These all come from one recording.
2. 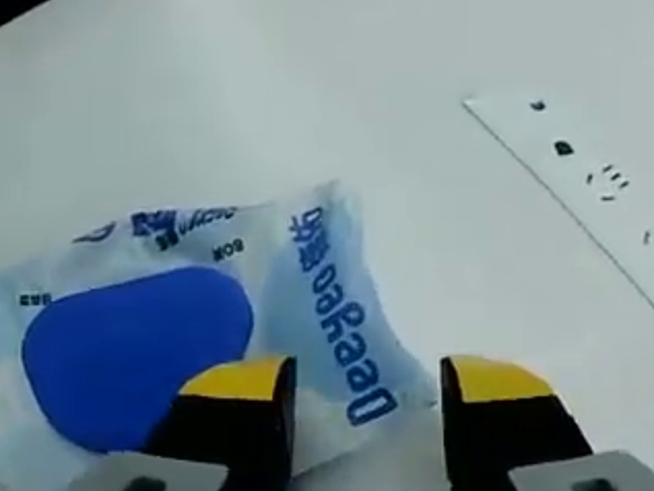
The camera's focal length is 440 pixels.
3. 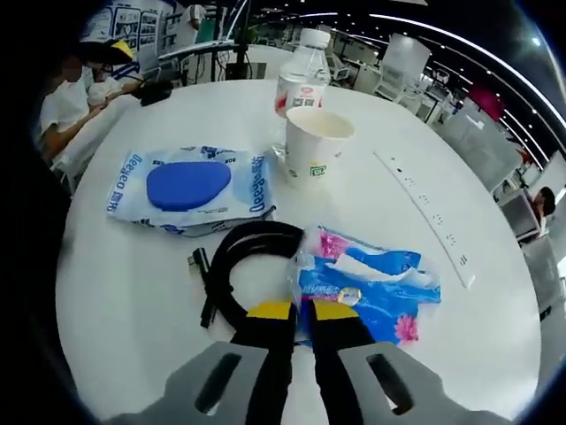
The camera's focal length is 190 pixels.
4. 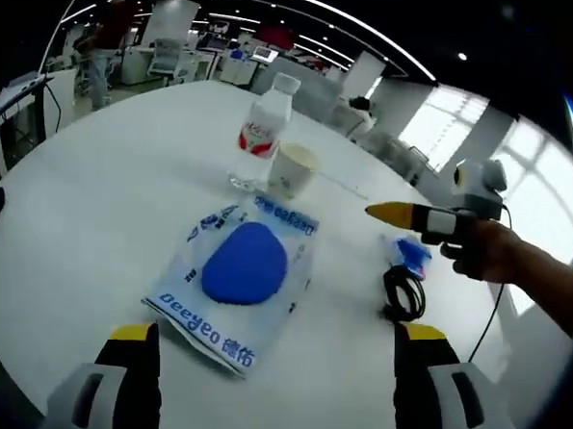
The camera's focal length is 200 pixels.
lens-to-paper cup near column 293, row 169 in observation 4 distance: 27.4 cm
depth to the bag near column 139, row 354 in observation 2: 16.1 cm
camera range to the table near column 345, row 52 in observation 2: 27.2 cm
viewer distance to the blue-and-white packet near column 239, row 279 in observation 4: 18.7 cm
